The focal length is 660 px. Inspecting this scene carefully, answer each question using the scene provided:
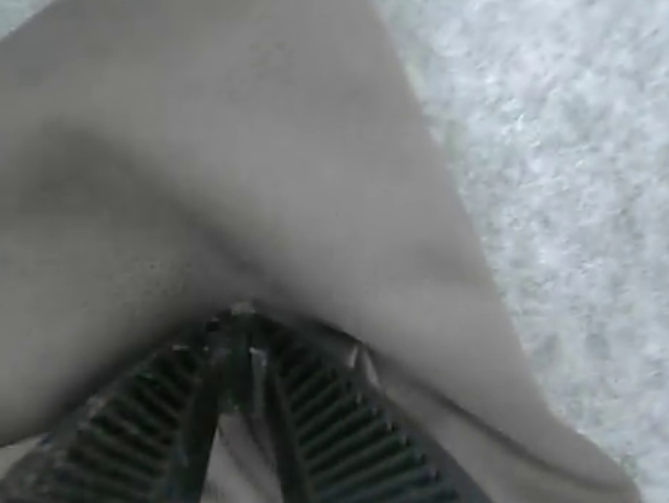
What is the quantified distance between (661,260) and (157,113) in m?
0.108

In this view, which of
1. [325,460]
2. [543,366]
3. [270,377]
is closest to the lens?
[325,460]

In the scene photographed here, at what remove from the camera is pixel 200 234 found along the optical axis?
0.129 meters

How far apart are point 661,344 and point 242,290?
9.4 centimetres

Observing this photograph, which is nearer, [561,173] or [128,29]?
[128,29]

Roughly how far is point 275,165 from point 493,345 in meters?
0.059

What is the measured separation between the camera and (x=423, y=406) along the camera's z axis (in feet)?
0.482

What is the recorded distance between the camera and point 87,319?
5.19 inches

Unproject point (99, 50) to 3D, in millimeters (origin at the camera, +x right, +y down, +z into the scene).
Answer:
(-42, -36, 114)

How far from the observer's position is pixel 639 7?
12.3cm

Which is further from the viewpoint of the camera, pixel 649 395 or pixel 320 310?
pixel 649 395

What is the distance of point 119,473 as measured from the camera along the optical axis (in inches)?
3.46

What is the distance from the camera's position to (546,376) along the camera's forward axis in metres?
0.153

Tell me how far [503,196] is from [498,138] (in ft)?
0.040

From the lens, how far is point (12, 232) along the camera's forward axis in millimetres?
124

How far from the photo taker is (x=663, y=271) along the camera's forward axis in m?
0.146

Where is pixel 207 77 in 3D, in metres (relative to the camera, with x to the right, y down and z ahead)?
(-0.023, -0.031, 0.117)

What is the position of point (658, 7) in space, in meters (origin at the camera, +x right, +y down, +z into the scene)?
(0.058, -0.044, 0.123)

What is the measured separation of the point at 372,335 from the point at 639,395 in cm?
6.8

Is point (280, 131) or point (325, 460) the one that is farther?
point (280, 131)

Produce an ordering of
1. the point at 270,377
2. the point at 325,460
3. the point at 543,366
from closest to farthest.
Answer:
the point at 325,460 < the point at 270,377 < the point at 543,366

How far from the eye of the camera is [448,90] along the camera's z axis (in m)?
0.126

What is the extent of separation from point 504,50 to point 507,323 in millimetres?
55
